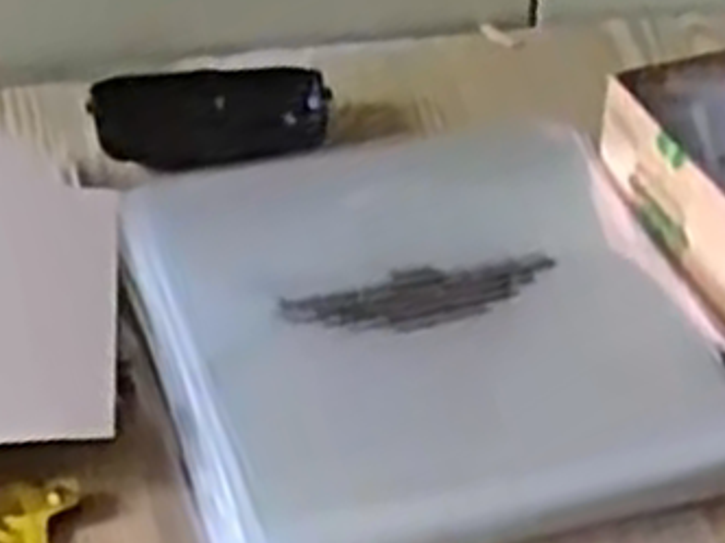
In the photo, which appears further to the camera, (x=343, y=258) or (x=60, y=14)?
(x=60, y=14)

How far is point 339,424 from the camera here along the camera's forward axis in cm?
62.6

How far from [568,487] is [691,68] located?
24.5 centimetres

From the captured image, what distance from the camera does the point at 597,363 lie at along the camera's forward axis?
653 millimetres

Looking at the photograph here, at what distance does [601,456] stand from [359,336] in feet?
0.356

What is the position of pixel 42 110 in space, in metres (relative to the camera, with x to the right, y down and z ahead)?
(-0.155, -0.078, 0.821)

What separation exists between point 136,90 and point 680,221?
0.920 feet

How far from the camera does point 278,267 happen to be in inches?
27.38

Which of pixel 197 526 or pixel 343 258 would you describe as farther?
pixel 343 258

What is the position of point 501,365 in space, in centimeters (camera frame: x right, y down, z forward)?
(5.4, 3.6, 64.6)

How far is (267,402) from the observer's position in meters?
0.630

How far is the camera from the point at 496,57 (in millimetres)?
906

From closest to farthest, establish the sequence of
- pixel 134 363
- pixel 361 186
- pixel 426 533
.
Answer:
pixel 426 533 < pixel 134 363 < pixel 361 186

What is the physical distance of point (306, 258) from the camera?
70.0cm

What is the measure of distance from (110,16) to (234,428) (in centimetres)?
32.7

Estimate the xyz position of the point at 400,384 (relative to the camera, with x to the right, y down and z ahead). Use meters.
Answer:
(0.015, 0.044, 0.640)

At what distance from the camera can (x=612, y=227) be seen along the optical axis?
0.725 m

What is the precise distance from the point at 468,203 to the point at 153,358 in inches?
6.40

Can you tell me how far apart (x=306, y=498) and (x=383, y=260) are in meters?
0.133

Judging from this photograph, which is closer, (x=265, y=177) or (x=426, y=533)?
(x=426, y=533)

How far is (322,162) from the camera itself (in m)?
0.759

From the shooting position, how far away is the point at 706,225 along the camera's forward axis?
68.2cm

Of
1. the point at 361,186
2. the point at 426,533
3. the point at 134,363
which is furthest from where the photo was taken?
the point at 361,186
